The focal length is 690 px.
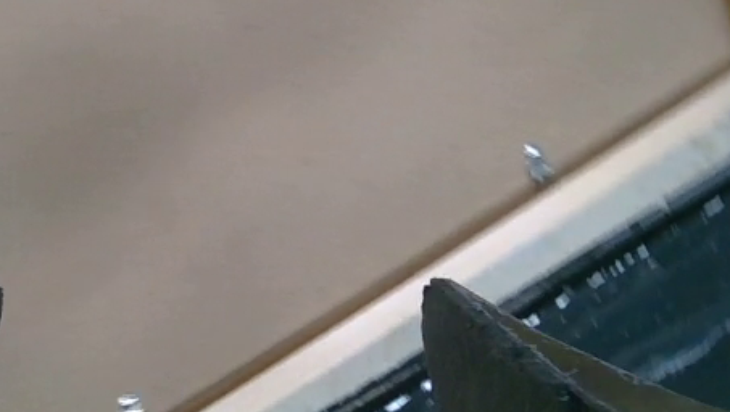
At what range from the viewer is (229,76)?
10.21 inches

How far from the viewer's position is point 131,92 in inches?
9.71

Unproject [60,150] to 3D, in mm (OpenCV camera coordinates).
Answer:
(-113, -20, 242)

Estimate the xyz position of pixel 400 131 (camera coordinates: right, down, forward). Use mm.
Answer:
(13, -31, 291)

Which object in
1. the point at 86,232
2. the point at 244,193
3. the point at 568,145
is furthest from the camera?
the point at 568,145

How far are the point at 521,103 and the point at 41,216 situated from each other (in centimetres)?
20.3

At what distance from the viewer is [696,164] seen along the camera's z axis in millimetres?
353

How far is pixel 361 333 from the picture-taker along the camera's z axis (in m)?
0.304

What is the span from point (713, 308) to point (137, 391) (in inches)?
11.16

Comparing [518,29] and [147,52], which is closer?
[147,52]

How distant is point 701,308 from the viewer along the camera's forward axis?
0.375 m

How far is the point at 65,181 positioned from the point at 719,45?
11.61 inches

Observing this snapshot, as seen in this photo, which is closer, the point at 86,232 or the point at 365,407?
the point at 86,232

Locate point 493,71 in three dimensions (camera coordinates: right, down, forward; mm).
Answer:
(52, -57, 301)

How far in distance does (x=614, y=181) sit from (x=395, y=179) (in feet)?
0.353

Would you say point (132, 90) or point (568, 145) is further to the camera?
point (568, 145)

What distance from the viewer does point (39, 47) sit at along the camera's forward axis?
23.1cm

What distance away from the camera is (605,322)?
35.6 cm

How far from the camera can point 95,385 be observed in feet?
0.873

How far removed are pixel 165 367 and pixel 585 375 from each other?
0.699 ft

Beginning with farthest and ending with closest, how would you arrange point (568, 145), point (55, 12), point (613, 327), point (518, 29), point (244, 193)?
point (613, 327) → point (568, 145) → point (518, 29) → point (244, 193) → point (55, 12)

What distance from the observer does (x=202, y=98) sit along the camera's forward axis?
0.844ft
